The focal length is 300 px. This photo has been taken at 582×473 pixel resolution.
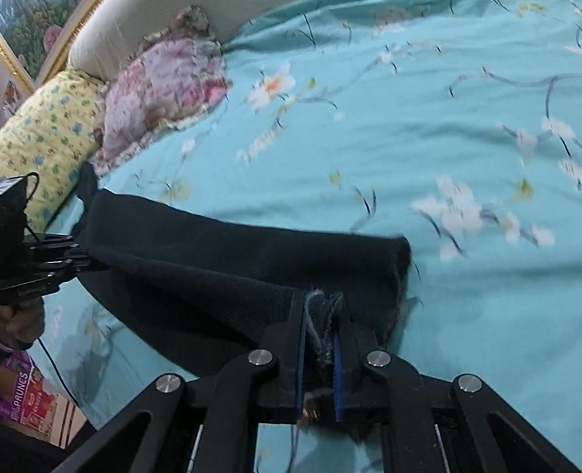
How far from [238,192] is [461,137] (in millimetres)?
219

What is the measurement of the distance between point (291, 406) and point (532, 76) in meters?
0.312

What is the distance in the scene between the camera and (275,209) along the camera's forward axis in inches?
9.93

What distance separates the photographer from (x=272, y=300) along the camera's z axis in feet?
0.506

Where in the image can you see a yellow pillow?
(38,136)

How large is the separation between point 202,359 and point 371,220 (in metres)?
0.151

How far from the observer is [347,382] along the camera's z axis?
0.242ft

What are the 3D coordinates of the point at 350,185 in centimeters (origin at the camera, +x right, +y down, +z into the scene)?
(4.6, -3.9, 22.3)

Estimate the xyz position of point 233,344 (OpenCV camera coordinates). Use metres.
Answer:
(-0.037, 0.069, 0.180)

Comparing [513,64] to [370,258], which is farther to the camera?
[513,64]

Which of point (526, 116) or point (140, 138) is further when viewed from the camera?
point (140, 138)

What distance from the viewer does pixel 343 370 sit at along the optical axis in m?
0.078

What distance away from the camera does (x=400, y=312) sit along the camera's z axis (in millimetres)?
146

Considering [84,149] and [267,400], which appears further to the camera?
[84,149]

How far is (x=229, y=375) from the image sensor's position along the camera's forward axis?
0.239 ft

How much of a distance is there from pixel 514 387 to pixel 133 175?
0.647 metres

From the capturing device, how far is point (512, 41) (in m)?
0.212

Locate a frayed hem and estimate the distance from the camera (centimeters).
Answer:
(319, 316), 10.4 centimeters

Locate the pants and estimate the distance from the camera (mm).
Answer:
(232,262), 214 mm

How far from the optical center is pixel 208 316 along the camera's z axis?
0.637 feet
